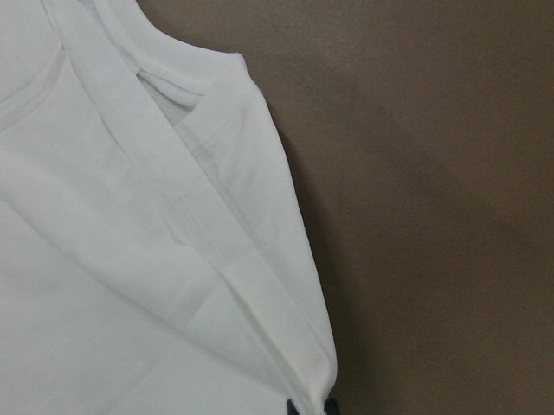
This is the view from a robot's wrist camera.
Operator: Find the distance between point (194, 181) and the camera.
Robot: 9.3 inches.
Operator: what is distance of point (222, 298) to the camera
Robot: About 8.0 inches from the camera.
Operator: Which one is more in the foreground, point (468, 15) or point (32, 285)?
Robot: Point (468, 15).
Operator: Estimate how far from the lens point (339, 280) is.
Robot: I'd say 9.0 inches.
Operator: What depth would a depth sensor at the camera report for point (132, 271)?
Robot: About 9.5 inches.
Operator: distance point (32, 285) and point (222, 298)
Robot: About 6.2 inches apart.
